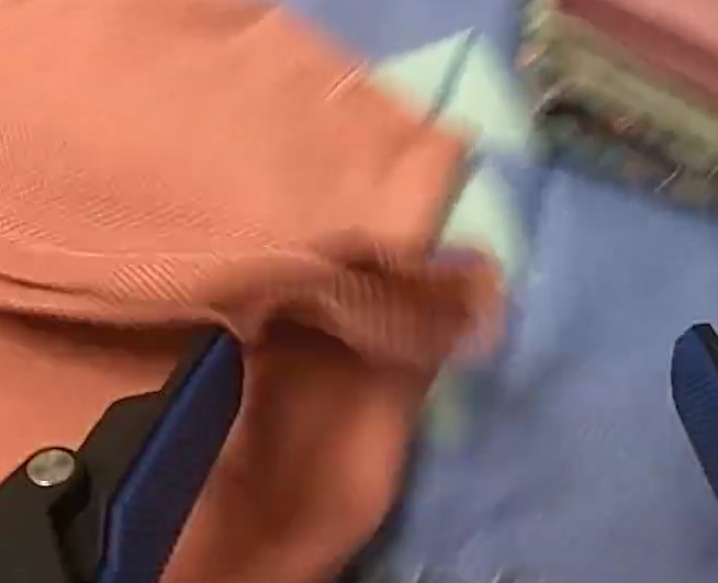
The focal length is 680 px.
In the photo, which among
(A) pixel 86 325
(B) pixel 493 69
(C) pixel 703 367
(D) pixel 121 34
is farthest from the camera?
(B) pixel 493 69

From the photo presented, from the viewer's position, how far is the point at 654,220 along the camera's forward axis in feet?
0.706

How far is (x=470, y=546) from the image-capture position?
0.142 meters

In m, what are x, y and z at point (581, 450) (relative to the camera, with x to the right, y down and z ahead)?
(0.054, 0.041, 0.160)

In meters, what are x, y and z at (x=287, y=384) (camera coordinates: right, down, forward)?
(-0.016, 0.021, 0.149)

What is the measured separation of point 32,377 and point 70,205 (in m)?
0.048

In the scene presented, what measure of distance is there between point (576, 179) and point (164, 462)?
0.174 m

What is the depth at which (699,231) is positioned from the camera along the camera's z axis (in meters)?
0.218

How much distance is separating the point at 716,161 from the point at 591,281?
7.7cm

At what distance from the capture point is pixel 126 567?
75mm

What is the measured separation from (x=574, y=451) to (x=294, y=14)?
6.99 inches

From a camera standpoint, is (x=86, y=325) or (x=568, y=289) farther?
(x=568, y=289)

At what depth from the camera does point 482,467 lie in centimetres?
15.4

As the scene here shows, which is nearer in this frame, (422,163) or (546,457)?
(546,457)

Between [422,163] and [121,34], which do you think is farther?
[121,34]

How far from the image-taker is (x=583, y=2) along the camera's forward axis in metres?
0.197

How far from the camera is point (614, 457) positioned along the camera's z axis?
0.160 m

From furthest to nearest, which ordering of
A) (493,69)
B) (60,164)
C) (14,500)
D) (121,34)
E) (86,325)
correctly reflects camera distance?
(493,69) > (121,34) > (60,164) > (86,325) > (14,500)

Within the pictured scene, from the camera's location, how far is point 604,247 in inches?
7.99

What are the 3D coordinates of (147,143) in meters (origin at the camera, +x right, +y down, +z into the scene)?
(-0.058, -0.038, 0.175)

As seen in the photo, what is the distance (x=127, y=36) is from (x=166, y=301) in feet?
0.365

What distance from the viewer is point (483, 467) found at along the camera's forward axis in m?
0.154

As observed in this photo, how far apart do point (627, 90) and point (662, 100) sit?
0.047 ft
